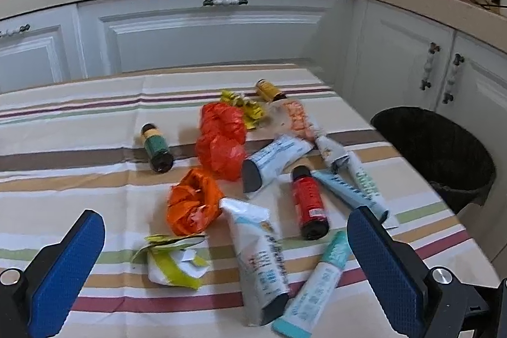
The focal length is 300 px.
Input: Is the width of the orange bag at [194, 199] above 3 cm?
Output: Yes
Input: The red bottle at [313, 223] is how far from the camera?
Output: About 20.5 cm
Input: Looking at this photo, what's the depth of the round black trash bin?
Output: About 51.5 cm
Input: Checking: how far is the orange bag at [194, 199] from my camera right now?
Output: About 21.5 cm
